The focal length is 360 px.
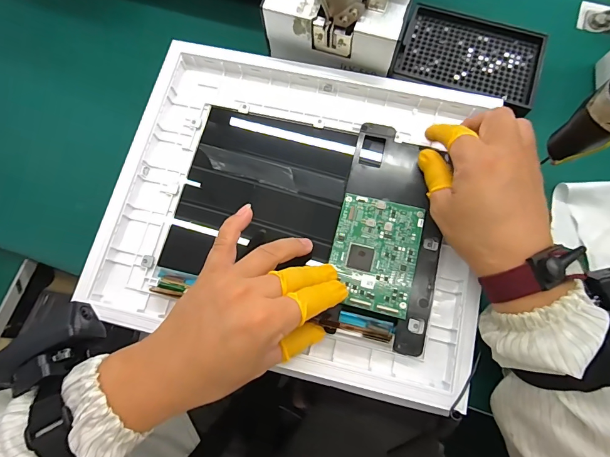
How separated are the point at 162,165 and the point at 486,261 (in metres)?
0.291

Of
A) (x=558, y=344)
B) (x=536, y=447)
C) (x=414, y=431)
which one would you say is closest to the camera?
(x=558, y=344)

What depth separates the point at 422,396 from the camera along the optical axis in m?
0.280

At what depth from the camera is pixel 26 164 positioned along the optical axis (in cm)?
54.7

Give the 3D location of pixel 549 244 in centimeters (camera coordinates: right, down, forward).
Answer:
(16.7, 1.1, 25.0)

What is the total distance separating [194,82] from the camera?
367 mm

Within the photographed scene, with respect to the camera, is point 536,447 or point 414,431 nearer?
point 536,447

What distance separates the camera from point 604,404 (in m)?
0.241

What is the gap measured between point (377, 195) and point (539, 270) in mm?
137

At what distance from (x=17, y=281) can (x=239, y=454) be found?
34.0cm

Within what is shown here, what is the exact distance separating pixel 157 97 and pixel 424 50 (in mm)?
273

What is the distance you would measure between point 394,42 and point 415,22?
104mm

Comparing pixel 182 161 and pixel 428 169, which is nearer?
pixel 428 169

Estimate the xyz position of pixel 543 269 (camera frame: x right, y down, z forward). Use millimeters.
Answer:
(154, 26, 235)

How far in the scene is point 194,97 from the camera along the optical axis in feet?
1.191

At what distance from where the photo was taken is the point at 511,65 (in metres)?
0.369

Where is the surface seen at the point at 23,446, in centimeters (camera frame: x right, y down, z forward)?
(-16.9, 13.1, 21.9)

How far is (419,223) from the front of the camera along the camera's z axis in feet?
1.020

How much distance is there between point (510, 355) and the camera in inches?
9.61

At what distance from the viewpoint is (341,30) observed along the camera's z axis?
0.318m

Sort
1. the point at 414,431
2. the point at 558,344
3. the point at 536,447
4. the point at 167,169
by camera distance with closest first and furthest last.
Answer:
1. the point at 558,344
2. the point at 536,447
3. the point at 167,169
4. the point at 414,431

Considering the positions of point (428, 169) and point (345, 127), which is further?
point (345, 127)

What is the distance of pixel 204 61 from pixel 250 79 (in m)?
0.048
